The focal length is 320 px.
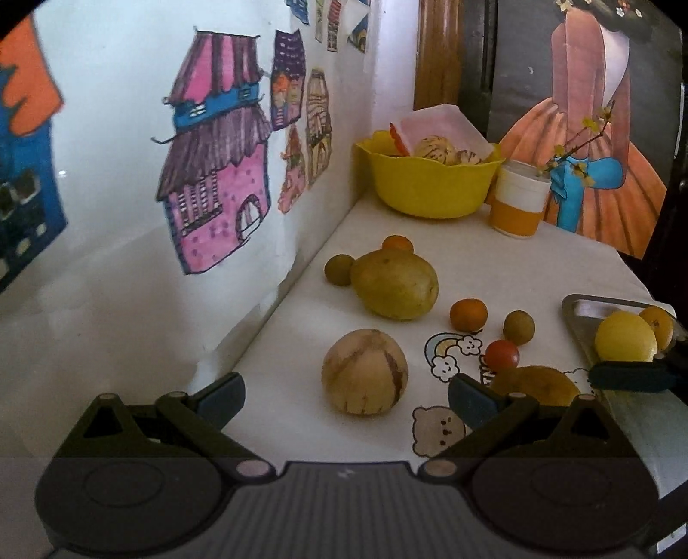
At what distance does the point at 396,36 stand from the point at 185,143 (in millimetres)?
514

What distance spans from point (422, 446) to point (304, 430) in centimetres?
6.4

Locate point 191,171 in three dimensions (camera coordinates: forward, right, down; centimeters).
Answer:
(11.4, -6.4, -5.3)

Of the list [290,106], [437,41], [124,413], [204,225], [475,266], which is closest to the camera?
[124,413]

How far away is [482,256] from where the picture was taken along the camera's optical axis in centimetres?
34.8

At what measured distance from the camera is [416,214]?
1.353ft

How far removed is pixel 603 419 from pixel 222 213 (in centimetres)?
17.1

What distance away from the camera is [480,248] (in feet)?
1.203

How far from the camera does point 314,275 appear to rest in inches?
11.48

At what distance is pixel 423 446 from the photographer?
0.513ft

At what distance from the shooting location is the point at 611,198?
59.9cm

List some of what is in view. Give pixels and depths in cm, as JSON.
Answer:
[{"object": "striped tan melon", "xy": [365, 377], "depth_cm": 15.4}]

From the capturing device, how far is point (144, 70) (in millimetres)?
71

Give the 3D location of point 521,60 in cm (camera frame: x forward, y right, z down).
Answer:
(50.0, 40.8, -55.3)

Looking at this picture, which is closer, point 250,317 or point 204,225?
point 204,225

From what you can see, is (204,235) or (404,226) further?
(404,226)

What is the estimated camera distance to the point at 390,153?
1.418 ft

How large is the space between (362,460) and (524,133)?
0.780 m
